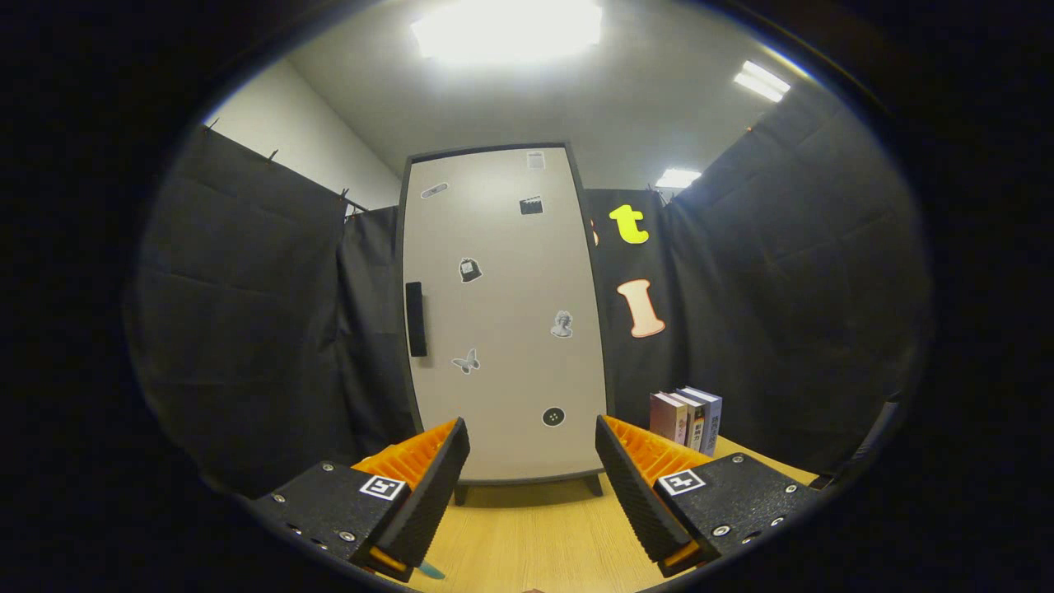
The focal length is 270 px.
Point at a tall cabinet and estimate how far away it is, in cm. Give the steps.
Pixel: (501, 312)
Opposite edges: (403, 325), (596, 306)
Apparent size = √((596 − 403)² + (325 − 306)²) = 194 px
Real size ≈ 32.4 cm
Distance = focal length × real size / apparent size = 270 × 32.4 / 194 = 45.1 cm
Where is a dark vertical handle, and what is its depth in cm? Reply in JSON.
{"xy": [416, 318], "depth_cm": 41.6}
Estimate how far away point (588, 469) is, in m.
0.406
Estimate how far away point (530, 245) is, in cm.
44.7
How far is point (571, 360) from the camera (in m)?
0.429
